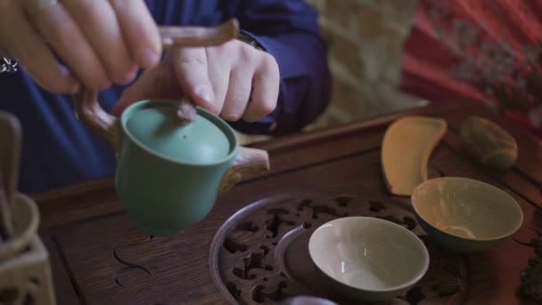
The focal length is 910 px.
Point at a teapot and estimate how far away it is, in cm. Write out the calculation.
Pixel: (172, 149)
Edge pixels: (168, 234), (177, 28)
Apparent size = √((177 - 168)² + (234 - 28)²) = 206 px
True size ≈ 13.1 cm
Depth = focal length × true size / apparent size = 910 × 13.1 / 206 = 57.9 cm
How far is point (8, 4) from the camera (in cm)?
54.7
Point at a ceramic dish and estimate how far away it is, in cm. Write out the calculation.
Pixel: (465, 213)
Edge pixels: (412, 202), (521, 225)
Apparent size = √((521 - 412)² + (225 - 202)²) = 111 px
True size ≈ 8.8 cm
Depth = focal length × true size / apparent size = 910 × 8.8 / 111 = 72.1 cm
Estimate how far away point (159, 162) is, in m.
0.551
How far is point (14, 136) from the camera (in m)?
0.483
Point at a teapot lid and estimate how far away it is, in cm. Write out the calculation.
Pixel: (178, 135)
Edge pixels: (127, 119), (231, 151)
Apparent size = √((231 - 127)² + (151 - 119)²) = 109 px
True size ≈ 6.8 cm
Depth = focal length × true size / apparent size = 910 × 6.8 / 109 = 56.8 cm
